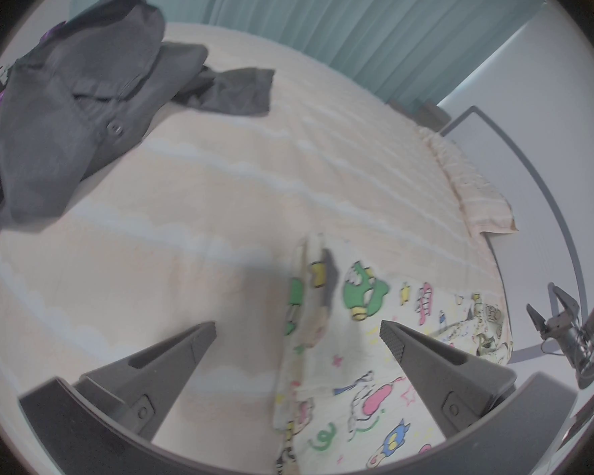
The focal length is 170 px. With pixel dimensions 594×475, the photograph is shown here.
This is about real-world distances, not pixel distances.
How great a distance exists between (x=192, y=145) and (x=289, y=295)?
15.2 cm

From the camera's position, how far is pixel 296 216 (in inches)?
5.76

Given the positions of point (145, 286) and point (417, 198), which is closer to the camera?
point (145, 286)

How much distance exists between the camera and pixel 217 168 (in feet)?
0.43

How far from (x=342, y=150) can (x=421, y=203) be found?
7.90 inches

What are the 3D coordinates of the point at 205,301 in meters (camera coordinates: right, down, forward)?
(-0.054, 0.037, 0.092)

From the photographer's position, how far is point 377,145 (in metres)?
0.32

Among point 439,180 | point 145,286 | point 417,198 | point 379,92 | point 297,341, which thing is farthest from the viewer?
point 379,92

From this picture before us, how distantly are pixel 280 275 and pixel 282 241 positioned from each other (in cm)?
2.6

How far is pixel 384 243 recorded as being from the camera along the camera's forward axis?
0.19m

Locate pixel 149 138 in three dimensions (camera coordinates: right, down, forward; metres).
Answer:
(-0.135, -0.091, 0.116)

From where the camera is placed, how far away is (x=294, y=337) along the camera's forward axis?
0.10 m

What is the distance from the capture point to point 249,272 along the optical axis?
111 millimetres

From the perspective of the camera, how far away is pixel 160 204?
102 millimetres

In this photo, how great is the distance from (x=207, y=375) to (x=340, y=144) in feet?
0.98

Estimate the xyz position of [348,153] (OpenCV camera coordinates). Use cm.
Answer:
(7.7, -12.6, 24.0)

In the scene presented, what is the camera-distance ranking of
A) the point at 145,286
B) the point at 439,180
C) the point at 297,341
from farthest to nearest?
the point at 439,180 → the point at 297,341 → the point at 145,286

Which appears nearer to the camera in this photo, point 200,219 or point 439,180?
point 200,219

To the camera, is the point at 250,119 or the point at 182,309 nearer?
the point at 182,309

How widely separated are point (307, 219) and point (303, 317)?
80 millimetres

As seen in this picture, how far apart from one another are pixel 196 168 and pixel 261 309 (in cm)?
12.0

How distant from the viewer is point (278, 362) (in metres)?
0.09

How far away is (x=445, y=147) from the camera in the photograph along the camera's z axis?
0.65 meters
